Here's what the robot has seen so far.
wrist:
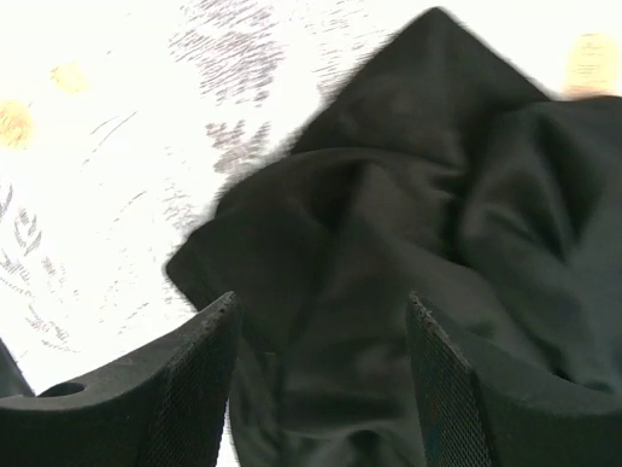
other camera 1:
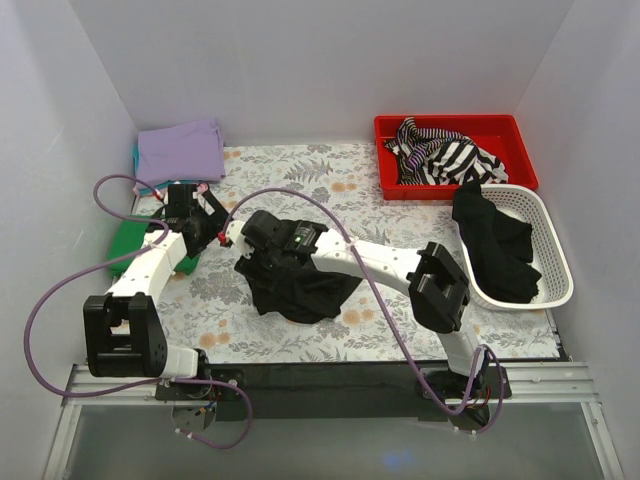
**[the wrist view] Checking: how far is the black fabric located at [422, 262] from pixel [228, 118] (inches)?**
4.6 inches

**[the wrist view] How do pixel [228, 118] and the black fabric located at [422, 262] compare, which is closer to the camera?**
the black fabric located at [422, 262]

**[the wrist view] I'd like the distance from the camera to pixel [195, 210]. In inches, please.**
9.5 inches

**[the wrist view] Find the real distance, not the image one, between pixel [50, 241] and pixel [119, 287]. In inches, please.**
1.6 inches

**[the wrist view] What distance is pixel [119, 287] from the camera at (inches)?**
9.8 inches

